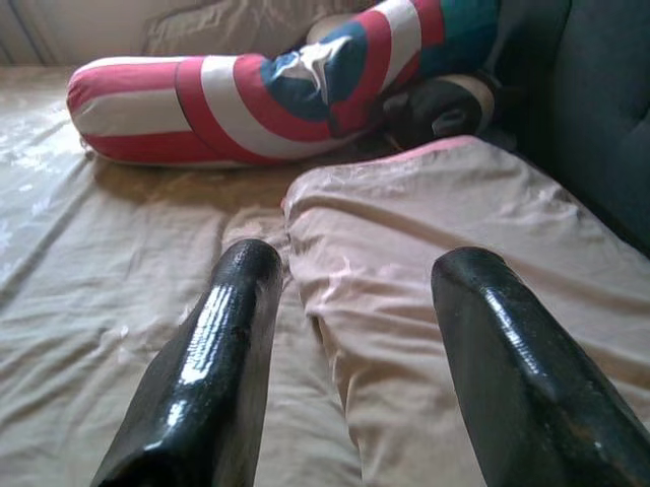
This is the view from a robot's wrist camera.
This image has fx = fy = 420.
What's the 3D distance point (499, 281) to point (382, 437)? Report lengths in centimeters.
The straight-line distance between point (499, 281) and point (382, 437) is 30 cm.
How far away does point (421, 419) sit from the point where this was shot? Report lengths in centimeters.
From where the picture was taken, point (421, 419) is about 33 cm away.
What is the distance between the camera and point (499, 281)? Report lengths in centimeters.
In this image, the depth of point (499, 281) is roughly 8 cm.
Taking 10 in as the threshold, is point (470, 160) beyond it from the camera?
Yes
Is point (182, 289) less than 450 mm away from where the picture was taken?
No
